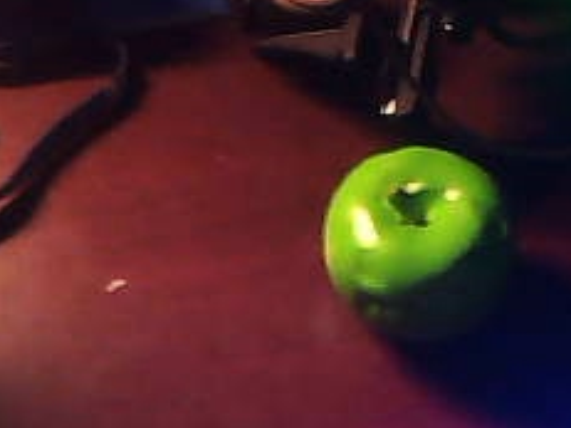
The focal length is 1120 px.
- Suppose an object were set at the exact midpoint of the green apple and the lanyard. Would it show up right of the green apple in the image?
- no
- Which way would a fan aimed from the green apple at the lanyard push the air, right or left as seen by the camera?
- left
